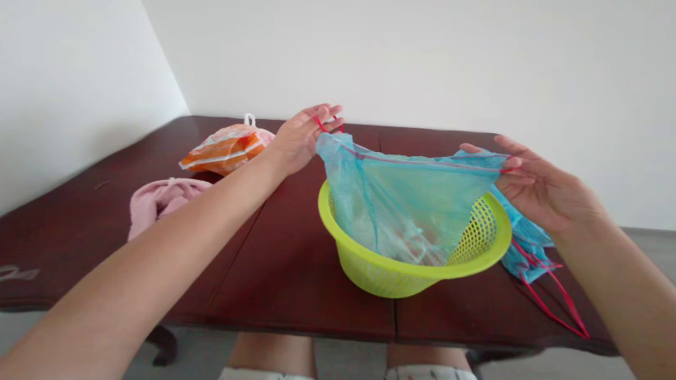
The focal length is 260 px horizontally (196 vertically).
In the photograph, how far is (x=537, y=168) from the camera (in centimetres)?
30.4

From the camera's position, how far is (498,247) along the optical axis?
0.321m

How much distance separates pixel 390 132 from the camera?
88.6 cm

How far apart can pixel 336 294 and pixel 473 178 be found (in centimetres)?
33.7

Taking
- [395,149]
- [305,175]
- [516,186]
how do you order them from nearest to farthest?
1. [516,186]
2. [305,175]
3. [395,149]

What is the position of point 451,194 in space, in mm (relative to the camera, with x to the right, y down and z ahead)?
(159, 8, 362)

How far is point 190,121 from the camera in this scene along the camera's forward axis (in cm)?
115.4

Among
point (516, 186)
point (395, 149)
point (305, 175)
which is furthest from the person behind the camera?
point (395, 149)

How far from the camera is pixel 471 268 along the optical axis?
303mm

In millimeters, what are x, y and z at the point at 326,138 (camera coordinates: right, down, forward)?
(-17, -100, 360)

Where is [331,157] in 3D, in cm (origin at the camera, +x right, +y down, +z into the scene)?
(-1.0, -6.1, 35.6)

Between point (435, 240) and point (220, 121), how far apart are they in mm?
1316

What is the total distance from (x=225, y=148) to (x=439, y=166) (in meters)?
0.523

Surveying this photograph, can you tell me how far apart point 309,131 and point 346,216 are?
0.567 feet

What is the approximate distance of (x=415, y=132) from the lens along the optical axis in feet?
2.779

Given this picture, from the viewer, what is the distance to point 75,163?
0.698 metres

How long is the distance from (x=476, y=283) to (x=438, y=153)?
20.41 inches

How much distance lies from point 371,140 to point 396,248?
62.5 centimetres

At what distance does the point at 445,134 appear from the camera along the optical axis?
0.822 metres

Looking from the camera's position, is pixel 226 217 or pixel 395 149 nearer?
pixel 226 217

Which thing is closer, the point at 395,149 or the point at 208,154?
the point at 208,154

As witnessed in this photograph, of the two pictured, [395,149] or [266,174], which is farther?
[395,149]

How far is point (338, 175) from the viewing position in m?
0.362
